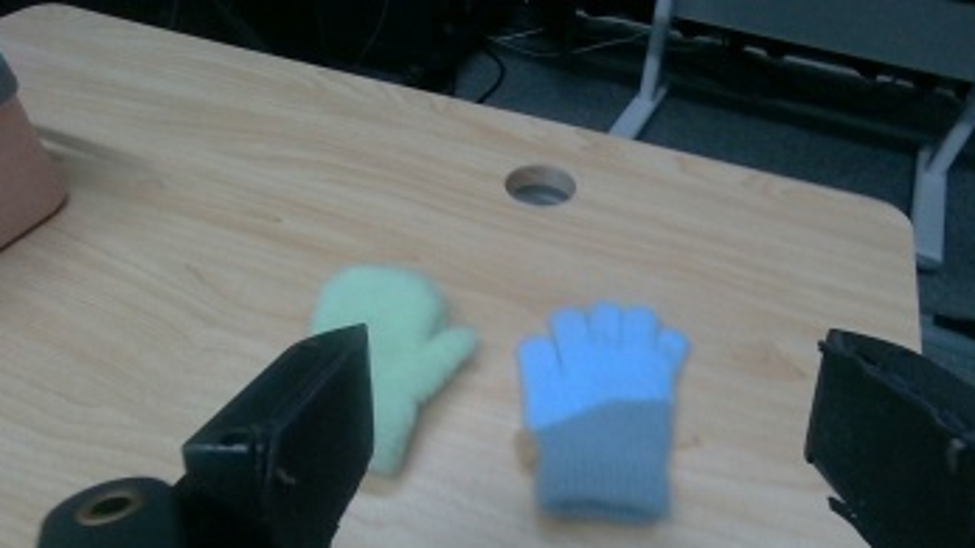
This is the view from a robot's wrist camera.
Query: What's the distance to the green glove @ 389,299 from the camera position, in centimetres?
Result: Looks like 31.3 cm.
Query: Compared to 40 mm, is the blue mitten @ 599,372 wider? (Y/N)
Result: Y
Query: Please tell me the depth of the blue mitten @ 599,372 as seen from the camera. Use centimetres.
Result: Close to 30.8 cm.
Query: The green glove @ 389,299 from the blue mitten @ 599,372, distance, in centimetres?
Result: Around 11.4 cm.
